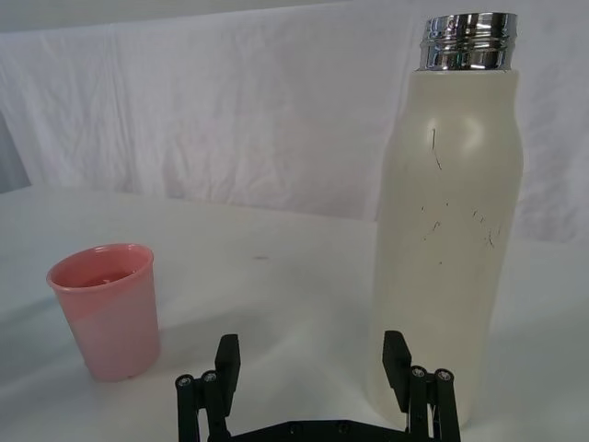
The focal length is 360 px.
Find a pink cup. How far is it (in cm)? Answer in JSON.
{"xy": [106, 310], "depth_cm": 23.3}
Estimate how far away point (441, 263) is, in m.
0.176
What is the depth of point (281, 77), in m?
0.578
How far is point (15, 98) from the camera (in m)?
0.804
